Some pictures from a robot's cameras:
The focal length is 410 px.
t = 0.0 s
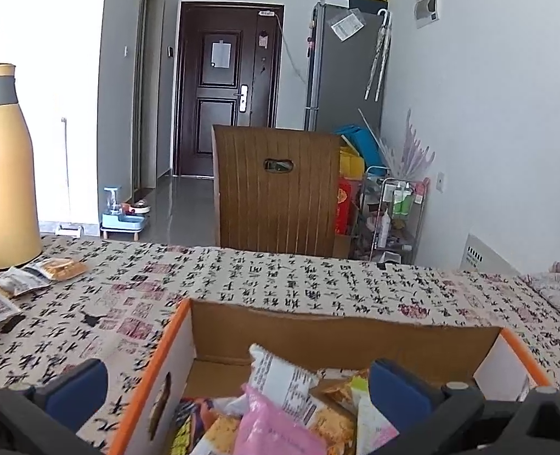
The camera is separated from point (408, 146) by 2.38m.
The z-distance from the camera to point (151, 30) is 3.58m.
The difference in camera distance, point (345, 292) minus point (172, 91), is -3.87m.
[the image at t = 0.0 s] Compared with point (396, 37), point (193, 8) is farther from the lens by 1.59m.
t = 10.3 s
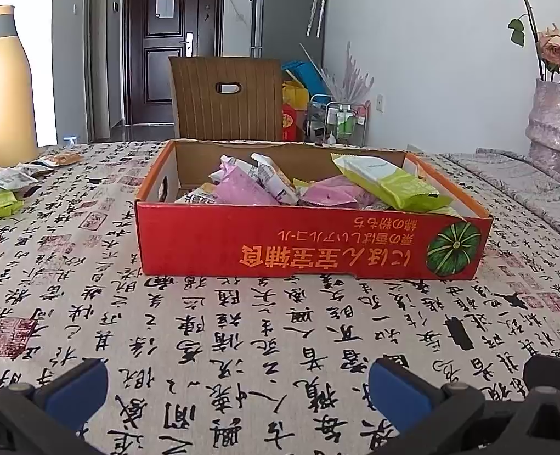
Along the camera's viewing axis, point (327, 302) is 0.33m out.
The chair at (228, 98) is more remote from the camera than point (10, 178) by 0.83m.
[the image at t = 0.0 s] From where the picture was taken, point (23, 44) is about 2.22m away.
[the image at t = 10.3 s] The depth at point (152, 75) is 4.45m.
